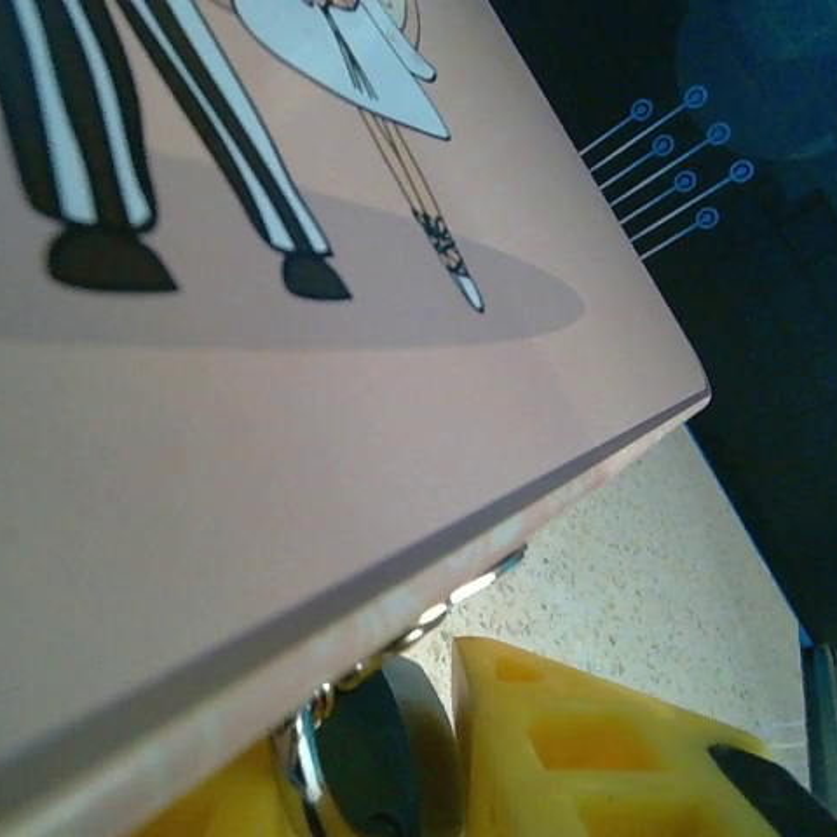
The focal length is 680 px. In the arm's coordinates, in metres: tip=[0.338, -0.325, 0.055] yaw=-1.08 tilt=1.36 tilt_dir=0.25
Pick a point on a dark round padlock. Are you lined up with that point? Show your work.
Dark round padlock: at (368, 748)
Spot straight below the gripper: (197, 740)
Error right in the picture: about -0.007 m (measured parallel to the ground, though from here the point appears right of the landing spot)
Error up in the picture: about -0.013 m
Picture right, in the arm's axes = (cos(yaw), sin(yaw)) = (cos(-1.08), sin(-1.08)) = (0.471, -0.882)
Picture up, in the arm's axes = (-sin(yaw), cos(yaw)) = (0.882, 0.471)
Move = error right * picture right + error up * picture up = -0.007 * (0.471, -0.882) + (-0.013) * (0.882, 0.471) = (-0.015, 0.000) m
New position = tip + move = (0.338, -0.325) + (-0.015, 0.000) = (0.323, -0.325) m
Distance to move = sqrt((-0.015)^2 + 0.000^2) = 0.015 m
Lined up (within 0.02 m)? 0.015 < 0.02, so yes
